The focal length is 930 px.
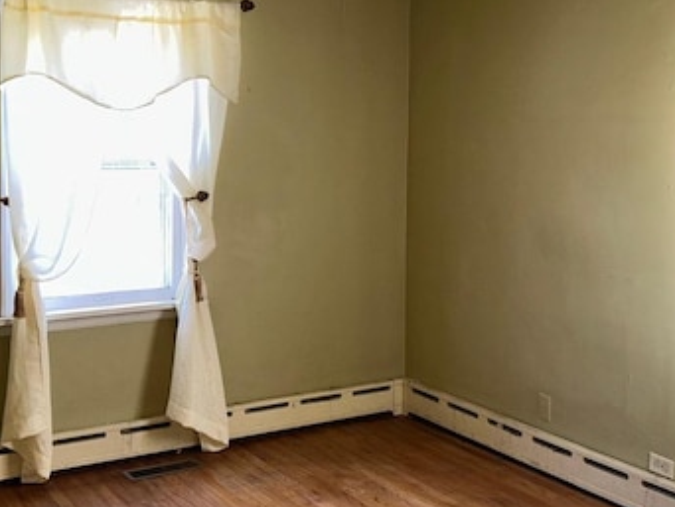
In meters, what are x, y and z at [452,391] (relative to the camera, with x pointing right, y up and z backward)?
(0.60, -0.72, -4.91)

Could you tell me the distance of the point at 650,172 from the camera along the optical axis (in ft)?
12.2

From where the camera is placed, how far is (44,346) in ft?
13.4

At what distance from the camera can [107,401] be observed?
4418 mm

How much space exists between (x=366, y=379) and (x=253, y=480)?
43.2 inches

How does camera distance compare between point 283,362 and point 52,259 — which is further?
point 283,362

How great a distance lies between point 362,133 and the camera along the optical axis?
4.95 metres

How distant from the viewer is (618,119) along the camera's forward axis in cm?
381

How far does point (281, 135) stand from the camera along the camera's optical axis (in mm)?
4705

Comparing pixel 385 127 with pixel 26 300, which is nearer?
pixel 26 300

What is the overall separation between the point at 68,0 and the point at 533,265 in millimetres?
2411

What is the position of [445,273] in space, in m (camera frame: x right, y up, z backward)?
(0.57, -0.10, -4.91)

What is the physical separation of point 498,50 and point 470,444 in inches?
77.4

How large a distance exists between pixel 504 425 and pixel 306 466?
3.18 feet

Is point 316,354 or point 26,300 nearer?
point 26,300

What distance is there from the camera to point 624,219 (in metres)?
3.84

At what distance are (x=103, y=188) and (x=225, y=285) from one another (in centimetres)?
79

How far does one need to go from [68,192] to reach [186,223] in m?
0.60

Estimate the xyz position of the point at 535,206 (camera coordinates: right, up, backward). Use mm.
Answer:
(919, 221, -4279)

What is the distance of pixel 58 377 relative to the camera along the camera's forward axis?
4275 millimetres

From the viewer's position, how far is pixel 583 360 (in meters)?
4.10
